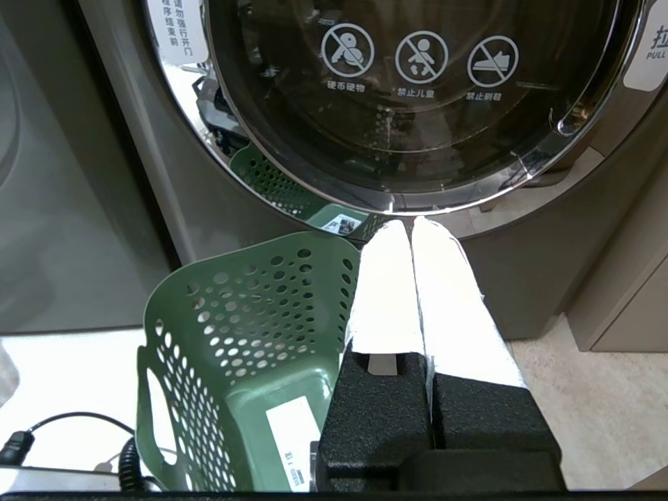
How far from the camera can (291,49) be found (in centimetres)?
44.0

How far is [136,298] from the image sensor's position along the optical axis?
0.792 metres

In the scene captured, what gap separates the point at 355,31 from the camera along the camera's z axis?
42.5 centimetres

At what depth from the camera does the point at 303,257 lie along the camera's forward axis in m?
0.641

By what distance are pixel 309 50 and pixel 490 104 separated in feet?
0.641

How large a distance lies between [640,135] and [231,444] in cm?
69.2

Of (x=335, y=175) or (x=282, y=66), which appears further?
(x=335, y=175)

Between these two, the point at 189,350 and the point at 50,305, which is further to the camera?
the point at 50,305

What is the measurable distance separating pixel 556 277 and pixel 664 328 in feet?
0.862

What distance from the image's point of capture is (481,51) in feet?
1.413

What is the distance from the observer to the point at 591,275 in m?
0.750

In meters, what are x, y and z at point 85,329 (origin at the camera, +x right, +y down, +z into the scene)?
(-0.450, 0.144, 0.861)

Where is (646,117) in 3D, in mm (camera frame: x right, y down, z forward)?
(344, -147, 470)

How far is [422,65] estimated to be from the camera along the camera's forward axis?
1.452 feet

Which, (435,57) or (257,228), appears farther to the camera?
(257,228)

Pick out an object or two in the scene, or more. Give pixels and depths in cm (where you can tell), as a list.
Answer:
- pale tiled floor (622, 410): 75.2 cm
- green perforated laundry basket (239, 334): 69.7 cm
- black cable (84, 414)

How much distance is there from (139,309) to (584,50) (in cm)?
76.1

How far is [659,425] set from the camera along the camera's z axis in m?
0.740
